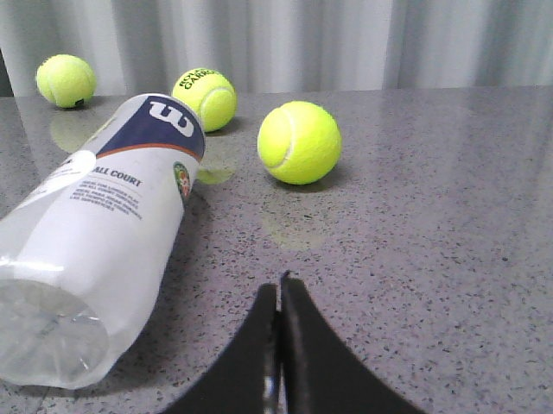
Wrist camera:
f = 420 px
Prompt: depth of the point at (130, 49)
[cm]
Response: about 61.0 cm

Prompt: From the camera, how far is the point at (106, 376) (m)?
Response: about 0.189 m

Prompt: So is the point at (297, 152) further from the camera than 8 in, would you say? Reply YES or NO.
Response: YES

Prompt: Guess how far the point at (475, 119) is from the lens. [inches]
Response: about 19.9 in

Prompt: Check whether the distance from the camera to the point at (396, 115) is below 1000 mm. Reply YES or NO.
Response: YES

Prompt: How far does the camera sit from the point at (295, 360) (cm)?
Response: about 7.8 cm

